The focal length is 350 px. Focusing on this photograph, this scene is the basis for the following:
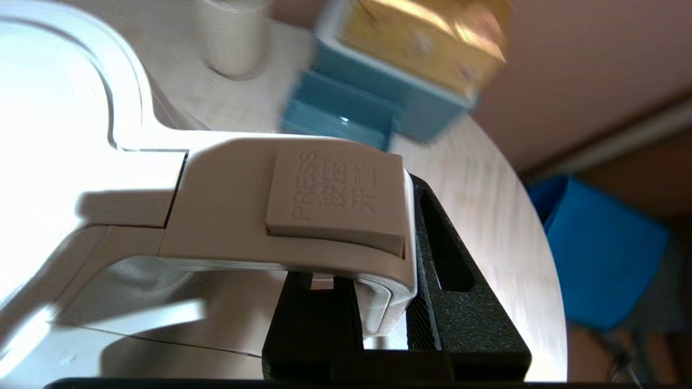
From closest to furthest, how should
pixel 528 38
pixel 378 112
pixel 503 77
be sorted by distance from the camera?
pixel 378 112, pixel 528 38, pixel 503 77

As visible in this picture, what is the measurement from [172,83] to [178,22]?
0.277ft

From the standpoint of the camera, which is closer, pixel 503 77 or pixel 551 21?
pixel 551 21

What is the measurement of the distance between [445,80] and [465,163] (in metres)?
0.135

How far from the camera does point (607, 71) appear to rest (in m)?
0.475

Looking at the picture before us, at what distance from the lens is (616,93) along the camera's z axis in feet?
1.683

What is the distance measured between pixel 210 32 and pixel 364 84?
0.495 ft

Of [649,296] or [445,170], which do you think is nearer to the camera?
[445,170]

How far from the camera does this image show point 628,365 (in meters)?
0.703

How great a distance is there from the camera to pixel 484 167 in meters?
0.426

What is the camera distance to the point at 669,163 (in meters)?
0.578

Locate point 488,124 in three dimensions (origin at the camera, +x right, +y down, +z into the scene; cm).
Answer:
(25.2, -12.9, 62.2)

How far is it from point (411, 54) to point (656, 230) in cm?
71.7

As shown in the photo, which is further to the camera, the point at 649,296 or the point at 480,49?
the point at 649,296

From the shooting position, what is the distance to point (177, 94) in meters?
0.361

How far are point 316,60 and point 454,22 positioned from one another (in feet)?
0.422

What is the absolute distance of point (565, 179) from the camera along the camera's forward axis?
2.076ft

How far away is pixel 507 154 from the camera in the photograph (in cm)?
71.0

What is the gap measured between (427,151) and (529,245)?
0.160 meters

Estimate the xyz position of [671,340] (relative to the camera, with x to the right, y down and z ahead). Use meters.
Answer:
(0.696, 0.310, 0.740)

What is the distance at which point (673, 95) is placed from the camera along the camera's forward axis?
50.2cm

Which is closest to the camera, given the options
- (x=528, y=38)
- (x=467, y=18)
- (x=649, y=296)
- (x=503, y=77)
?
(x=467, y=18)

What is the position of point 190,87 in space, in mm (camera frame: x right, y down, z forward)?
(-167, -116, 366)
